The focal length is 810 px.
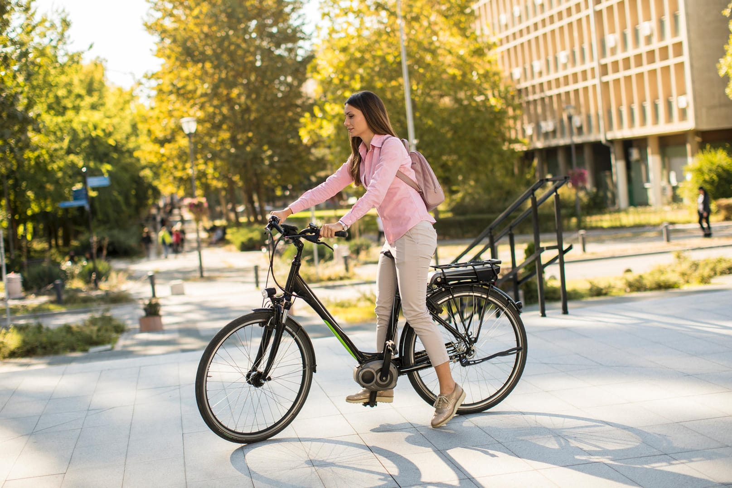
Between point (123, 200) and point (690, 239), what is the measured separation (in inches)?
1195

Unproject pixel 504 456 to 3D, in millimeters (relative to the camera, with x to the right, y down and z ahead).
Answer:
(715, 1094, 4203)

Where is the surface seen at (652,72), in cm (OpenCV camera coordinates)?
(1570, -939, 4466)

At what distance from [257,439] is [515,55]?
56.8 m

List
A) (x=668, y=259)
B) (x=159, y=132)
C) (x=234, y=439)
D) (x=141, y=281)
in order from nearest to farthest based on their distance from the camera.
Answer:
(x=234, y=439) < (x=668, y=259) < (x=141, y=281) < (x=159, y=132)

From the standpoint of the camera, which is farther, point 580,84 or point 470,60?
point 580,84

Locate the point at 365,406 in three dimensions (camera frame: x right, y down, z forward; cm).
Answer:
(-1, 107, 538)

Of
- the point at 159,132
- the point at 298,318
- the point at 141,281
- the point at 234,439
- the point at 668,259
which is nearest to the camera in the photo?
the point at 234,439

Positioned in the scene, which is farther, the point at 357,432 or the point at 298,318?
the point at 298,318

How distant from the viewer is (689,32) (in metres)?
40.8

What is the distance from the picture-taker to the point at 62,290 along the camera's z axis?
22281 millimetres

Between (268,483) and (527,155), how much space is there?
5945 centimetres

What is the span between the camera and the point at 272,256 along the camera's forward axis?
12.5 ft

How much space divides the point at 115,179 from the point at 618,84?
29407 millimetres

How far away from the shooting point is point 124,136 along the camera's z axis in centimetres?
4822

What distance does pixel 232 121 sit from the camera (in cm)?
4659

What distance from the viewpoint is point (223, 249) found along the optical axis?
42.9 meters

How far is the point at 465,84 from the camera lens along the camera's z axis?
38.6m

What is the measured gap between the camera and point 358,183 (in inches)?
197

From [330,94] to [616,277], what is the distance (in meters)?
24.8

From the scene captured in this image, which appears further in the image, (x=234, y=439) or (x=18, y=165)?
(x=18, y=165)

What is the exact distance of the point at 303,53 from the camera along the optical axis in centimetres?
4831

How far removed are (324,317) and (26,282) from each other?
2238 centimetres
